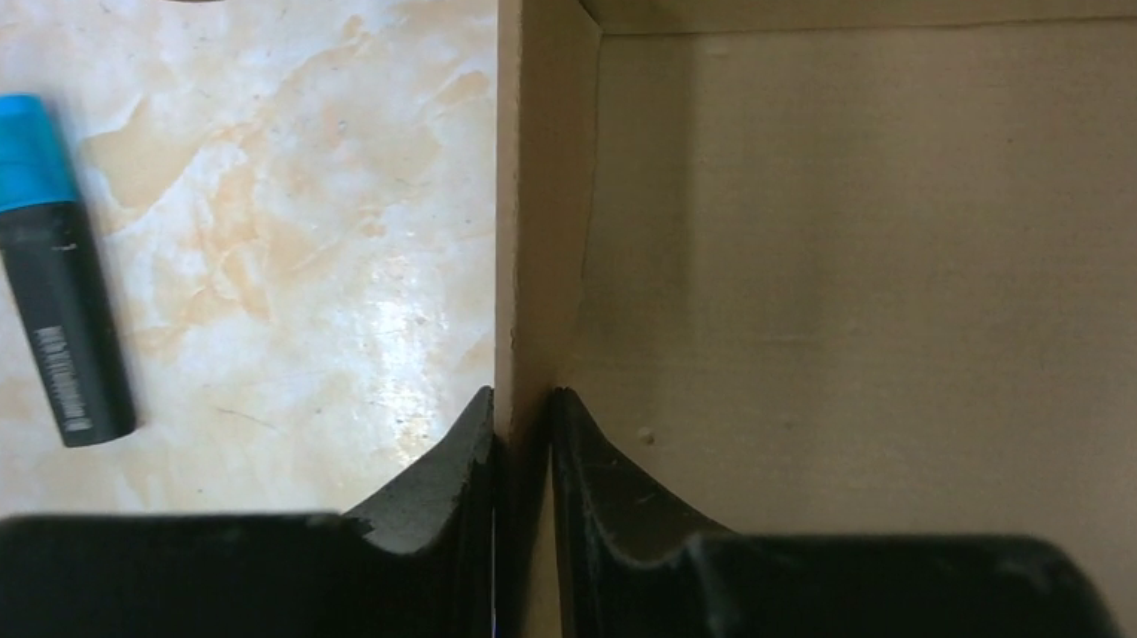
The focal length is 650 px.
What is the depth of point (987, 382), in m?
0.15
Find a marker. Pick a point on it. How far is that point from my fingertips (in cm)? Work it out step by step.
Where the fingertips would meet: pixel (526, 406), depth ≈ 14.9 cm
Marker: pixel (46, 271), depth ≈ 18.6 cm
Forward = object depth - fingertip depth = 18.6 - 14.9 = 3.7 cm
Right of the fingertips ≈ -14.1 cm
Down from the fingertips ≈ -3.4 cm
Straight-line distance = √(forward² + right² + down²) = √(3.7² + (-14.1)² + (-3.4)²) = 15.0 cm
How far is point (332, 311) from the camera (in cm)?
18.4
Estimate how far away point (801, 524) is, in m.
0.16
